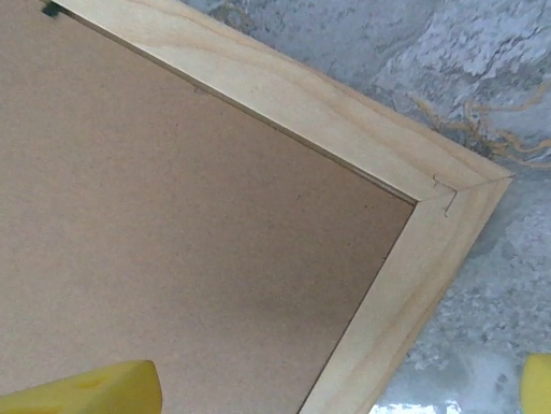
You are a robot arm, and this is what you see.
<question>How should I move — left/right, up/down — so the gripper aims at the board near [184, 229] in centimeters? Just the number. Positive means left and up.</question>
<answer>[4.4, 1.8]</answer>
